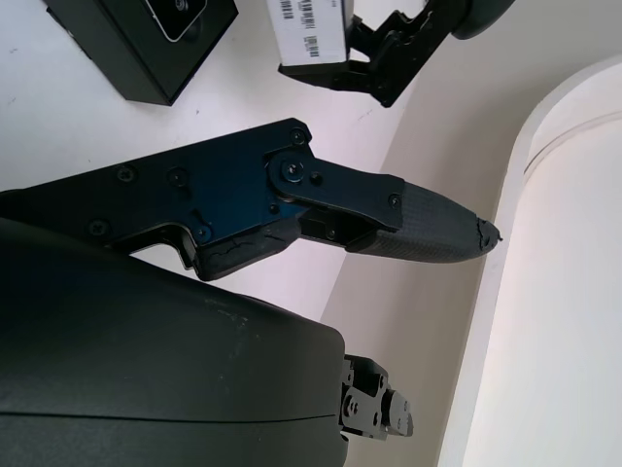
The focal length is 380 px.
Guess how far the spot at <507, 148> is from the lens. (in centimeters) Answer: That's 106.2 cm.
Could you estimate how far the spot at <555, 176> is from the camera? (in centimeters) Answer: The camera is 104.5 cm from the spot at <555, 176>.
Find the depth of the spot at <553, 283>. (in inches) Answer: Looks like 35.3 in.
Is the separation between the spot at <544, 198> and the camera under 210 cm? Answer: yes
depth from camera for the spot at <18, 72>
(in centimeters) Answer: About 18.2 cm.
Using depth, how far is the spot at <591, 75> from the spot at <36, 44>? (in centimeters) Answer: ~112.7 cm
